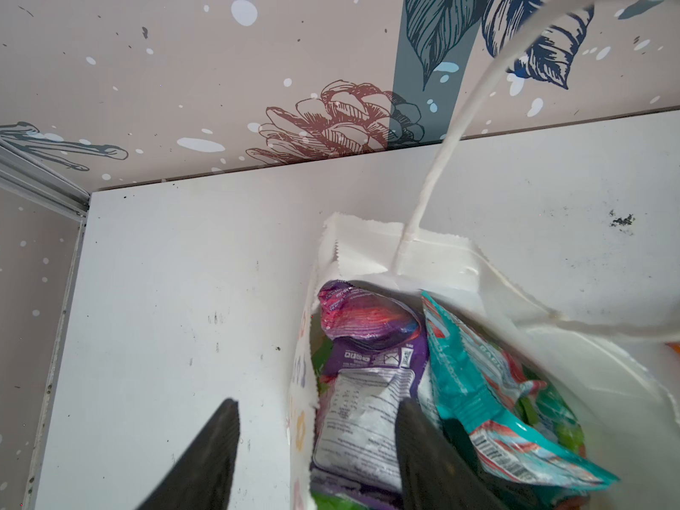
Of the two, the spot at 179,187 and the paper bag at 368,260, the one nearest the camera is the paper bag at 368,260.
Seen from the camera, the spot at 510,479 lies at a depth of 17.5 centimetres.
The spot at 139,293 sits 40.5 centimetres from the camera.
